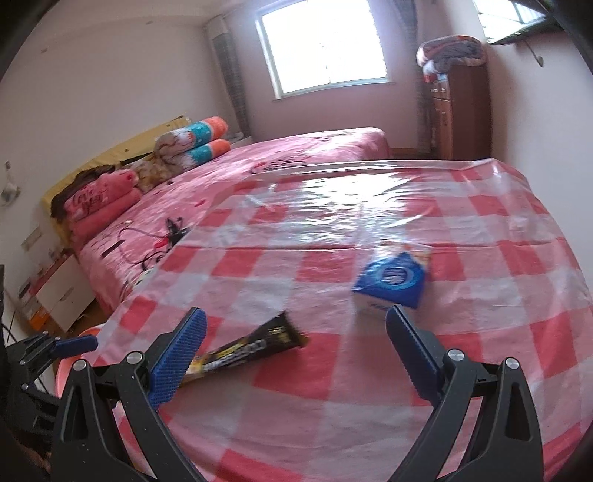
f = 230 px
Tell me the distance from the viewpoint to the wrapper at (248,350). Measure in inches.
6.1 inches.

From where the camera is, is the blue carton at (391,284) the more distant one compared to the spot at (266,90)? (yes/no)
No.

Guess how far the spot at (252,353) is from the lens. Measure in inches.
6.1 inches.

